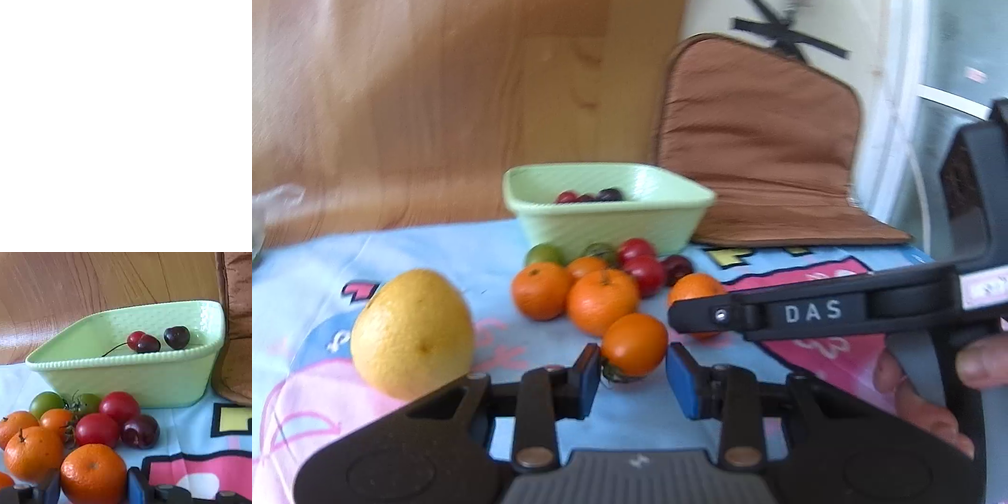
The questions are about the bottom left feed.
Q: In the real world, how wide is the dark cherry at (140, 431)?
A: 4.0 centimetres
B: 2.5 centimetres
A: B
Q: Quick one: the dark cherry at (140, 431) or the tangerine at (94, 476), which is farther out from the camera?
A: the tangerine
B: the dark cherry
A: B
